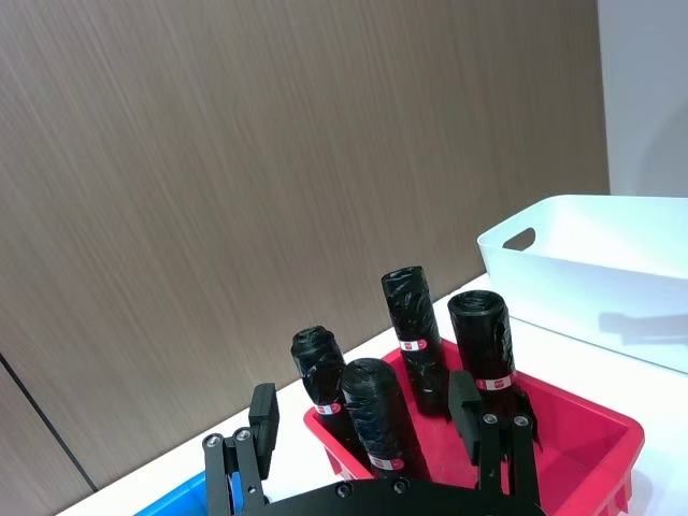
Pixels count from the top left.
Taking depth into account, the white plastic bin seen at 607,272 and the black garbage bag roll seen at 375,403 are 0.295 meters apart.
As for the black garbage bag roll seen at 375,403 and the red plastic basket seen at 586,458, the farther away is the red plastic basket.
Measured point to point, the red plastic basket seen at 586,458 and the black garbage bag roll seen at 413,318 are 0.189 meters apart.
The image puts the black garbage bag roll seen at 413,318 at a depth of 0.433 meters.
